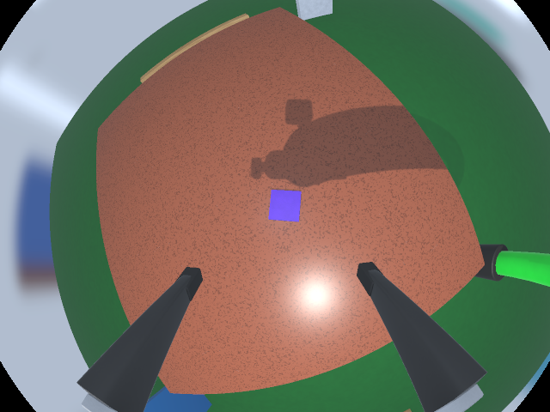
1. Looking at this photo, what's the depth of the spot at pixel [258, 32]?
468 millimeters
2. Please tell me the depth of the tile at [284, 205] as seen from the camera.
356 millimeters
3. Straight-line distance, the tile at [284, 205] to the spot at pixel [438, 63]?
2436 millimeters
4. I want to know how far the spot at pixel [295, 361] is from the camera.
310 millimeters
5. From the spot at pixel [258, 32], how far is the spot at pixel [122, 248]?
793 millimeters
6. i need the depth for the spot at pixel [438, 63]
1165 millimeters
